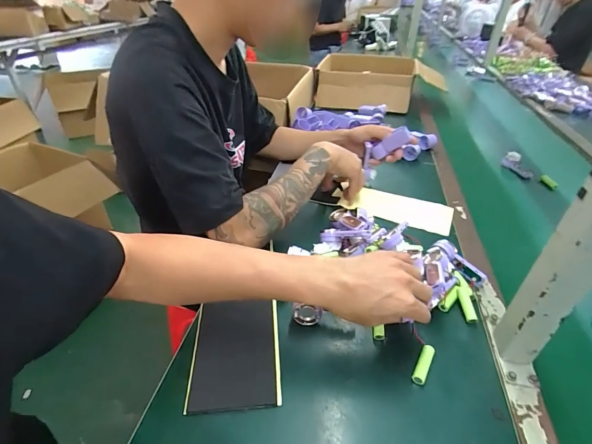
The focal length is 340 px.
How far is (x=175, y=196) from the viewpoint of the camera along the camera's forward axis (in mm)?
538

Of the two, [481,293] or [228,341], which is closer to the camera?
[228,341]

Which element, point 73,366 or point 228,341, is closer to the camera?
point 228,341

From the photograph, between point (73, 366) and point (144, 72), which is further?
point (73, 366)

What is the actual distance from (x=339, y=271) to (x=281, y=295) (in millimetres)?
70

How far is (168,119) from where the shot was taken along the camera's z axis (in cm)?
49.2

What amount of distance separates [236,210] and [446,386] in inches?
14.19

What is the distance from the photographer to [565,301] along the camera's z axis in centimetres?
36.4

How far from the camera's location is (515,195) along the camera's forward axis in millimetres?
896

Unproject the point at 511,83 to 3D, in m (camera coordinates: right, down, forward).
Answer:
(0.986, -0.633, 1.557)

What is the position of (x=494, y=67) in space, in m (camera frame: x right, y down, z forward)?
(1.051, -0.819, 1.804)

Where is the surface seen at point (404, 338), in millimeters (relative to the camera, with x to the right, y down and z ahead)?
(141, 151, 442)

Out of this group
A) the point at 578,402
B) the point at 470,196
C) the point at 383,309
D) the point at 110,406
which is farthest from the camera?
the point at 110,406

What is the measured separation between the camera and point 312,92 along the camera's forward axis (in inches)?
49.23

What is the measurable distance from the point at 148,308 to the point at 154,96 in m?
1.002

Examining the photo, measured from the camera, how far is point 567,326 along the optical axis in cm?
50.8

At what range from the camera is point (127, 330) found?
4.088 feet

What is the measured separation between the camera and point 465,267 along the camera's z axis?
0.540 m

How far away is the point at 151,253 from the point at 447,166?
783 millimetres

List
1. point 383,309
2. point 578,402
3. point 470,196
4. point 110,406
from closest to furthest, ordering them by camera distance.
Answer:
point 383,309 < point 578,402 < point 470,196 < point 110,406

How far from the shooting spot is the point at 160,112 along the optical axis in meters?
0.494

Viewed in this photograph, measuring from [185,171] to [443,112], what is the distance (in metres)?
0.987

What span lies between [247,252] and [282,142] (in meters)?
0.544
